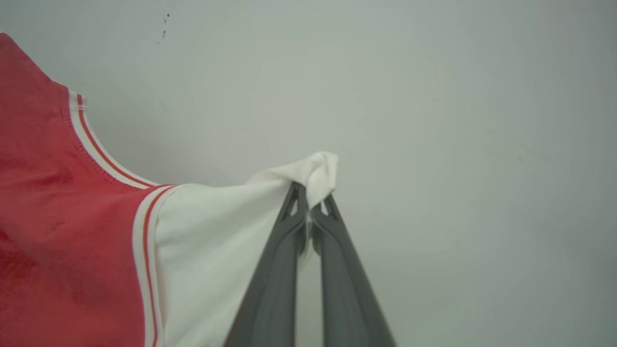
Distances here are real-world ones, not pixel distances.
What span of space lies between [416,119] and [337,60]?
0.468 ft

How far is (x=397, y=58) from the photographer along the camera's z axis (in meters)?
0.33

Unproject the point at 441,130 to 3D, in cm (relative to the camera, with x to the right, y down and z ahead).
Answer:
(19.2, -5.6, 33.2)

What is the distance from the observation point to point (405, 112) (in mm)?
339

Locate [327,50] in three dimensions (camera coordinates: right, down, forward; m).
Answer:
(0.030, -0.177, 0.347)

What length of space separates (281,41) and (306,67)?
56 millimetres

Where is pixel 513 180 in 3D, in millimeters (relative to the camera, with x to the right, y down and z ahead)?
(289, 15, 320)

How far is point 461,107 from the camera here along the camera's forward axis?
32.5 cm

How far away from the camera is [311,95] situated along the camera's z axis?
35.6 centimetres

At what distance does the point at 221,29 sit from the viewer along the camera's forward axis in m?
0.36

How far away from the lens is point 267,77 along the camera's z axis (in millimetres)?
363

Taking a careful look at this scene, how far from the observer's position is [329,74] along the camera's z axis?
35.0 cm

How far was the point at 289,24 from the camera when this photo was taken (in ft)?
1.15

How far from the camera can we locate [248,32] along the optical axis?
0.36 metres
